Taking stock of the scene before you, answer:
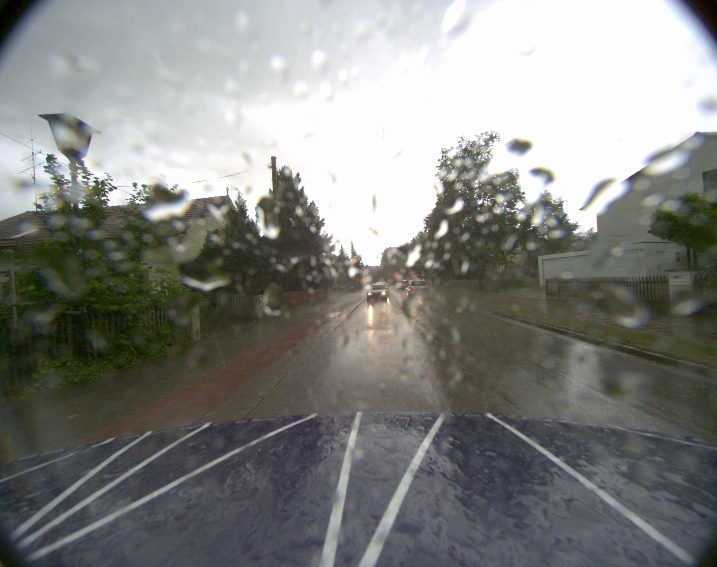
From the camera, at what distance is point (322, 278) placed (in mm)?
22803

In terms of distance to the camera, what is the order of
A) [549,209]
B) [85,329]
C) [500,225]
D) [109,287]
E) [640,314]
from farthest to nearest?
[500,225], [549,209], [640,314], [109,287], [85,329]

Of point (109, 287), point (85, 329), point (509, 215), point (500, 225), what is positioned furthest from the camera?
point (509, 215)

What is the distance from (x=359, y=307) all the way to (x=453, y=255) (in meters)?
14.8

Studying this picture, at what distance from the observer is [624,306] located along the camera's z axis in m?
9.10

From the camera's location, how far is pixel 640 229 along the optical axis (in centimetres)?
1946

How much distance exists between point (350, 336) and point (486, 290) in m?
16.7

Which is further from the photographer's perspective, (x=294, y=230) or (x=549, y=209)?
(x=549, y=209)

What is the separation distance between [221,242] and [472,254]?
22.7 m

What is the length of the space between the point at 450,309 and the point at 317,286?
13710 mm

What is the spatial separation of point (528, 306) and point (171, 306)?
48.1 ft

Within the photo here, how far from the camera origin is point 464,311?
501 inches

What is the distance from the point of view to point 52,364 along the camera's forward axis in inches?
151

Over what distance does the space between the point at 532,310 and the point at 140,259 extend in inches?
540

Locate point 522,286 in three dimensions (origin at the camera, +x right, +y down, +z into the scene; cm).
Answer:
(1434, -2, 2213)

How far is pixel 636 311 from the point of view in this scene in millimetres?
8669

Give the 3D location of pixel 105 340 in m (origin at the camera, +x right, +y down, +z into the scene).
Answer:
(-4.62, 0.98, 4.57)

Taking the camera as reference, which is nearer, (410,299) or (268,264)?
(268,264)

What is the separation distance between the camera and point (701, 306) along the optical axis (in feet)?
23.3

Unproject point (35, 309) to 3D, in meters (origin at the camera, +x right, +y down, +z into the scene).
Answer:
(-4.90, 0.35, 3.81)

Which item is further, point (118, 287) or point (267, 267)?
point (267, 267)

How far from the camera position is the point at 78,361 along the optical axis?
4005 mm

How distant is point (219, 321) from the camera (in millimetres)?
10809
